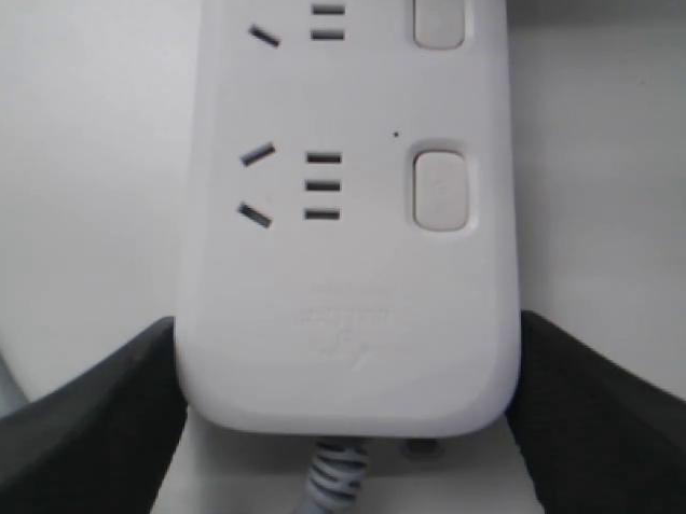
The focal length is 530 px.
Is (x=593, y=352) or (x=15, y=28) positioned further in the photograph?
(x=15, y=28)

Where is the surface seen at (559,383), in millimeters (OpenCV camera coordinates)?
(34, 20, 86)

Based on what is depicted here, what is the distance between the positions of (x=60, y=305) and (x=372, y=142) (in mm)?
91

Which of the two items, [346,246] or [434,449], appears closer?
[346,246]

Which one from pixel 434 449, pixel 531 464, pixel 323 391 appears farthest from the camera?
pixel 434 449

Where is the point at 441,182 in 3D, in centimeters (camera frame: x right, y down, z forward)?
(2.1, -1.5, 11.0)

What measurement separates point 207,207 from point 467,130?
2.25 inches

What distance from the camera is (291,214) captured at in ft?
0.355

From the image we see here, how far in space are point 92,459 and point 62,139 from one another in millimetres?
109

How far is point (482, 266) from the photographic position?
0.107 meters

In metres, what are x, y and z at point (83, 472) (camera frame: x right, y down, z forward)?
(-0.029, 0.024, 0.061)

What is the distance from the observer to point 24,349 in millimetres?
136

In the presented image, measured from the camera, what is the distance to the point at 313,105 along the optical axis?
0.370 ft

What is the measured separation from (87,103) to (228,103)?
0.058 m

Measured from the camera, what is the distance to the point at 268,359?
0.103 metres

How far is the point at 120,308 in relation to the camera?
138 millimetres

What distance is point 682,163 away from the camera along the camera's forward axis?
14.2 cm

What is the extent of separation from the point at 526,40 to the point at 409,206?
0.075 m

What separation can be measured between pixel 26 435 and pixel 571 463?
0.070 meters

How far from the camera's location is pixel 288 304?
0.105 meters

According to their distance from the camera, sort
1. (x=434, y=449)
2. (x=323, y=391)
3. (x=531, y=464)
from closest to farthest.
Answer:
(x=531, y=464) → (x=323, y=391) → (x=434, y=449)

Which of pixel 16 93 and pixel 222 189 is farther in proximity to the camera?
pixel 16 93

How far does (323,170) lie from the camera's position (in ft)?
0.360
